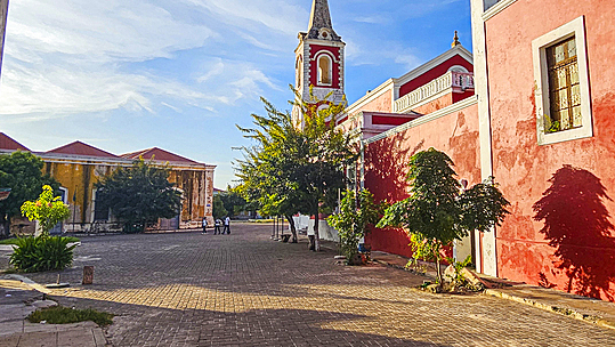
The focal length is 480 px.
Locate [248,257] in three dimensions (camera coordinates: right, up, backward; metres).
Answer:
(-1.94, -2.77, -16.63)

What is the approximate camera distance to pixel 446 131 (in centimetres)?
1252

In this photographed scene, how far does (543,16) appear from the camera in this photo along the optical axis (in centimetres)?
892

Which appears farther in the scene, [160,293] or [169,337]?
[160,293]

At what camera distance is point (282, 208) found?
18286 millimetres

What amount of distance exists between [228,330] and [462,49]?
2062cm

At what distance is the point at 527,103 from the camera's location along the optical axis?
931 cm

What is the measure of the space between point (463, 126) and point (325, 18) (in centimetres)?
2312

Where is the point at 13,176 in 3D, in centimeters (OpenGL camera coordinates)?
(-1588, -5, -2721)

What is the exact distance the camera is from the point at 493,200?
8946mm

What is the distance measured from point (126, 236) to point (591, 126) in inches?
1058

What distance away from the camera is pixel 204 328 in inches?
274

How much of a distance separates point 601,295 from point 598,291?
0.25ft

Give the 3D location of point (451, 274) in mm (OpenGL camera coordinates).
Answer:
(3022, -2077, -10052)

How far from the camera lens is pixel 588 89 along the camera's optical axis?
7.94m

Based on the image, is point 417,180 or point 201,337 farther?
point 417,180

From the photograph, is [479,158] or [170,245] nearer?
[479,158]

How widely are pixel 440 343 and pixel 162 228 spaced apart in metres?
31.9

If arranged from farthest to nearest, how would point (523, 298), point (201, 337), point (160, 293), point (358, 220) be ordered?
point (358, 220) → point (160, 293) → point (523, 298) → point (201, 337)

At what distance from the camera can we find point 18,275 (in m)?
13.1

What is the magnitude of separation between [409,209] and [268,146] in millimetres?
10345

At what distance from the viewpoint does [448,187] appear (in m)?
9.07

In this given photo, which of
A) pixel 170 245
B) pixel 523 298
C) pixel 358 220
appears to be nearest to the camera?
pixel 523 298
